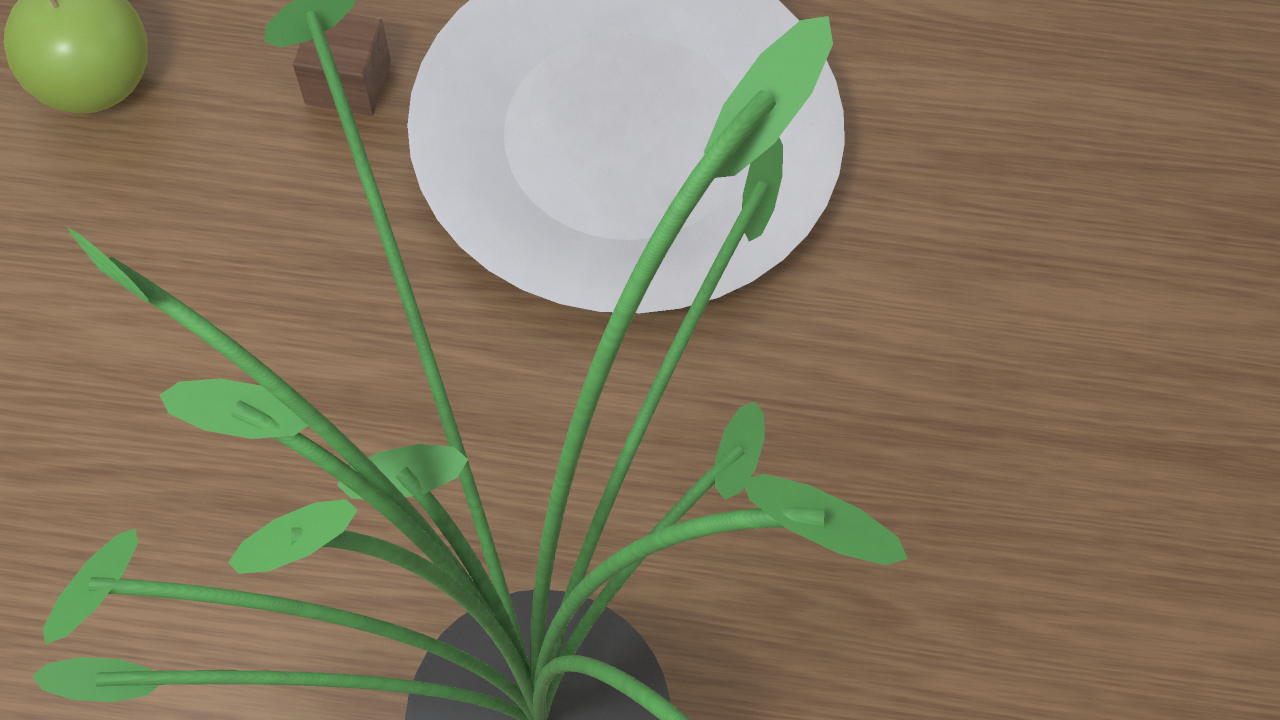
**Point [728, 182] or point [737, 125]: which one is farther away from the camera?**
Point [728, 182].

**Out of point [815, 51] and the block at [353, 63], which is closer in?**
Point [815, 51].

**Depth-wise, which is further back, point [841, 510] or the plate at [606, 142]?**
The plate at [606, 142].

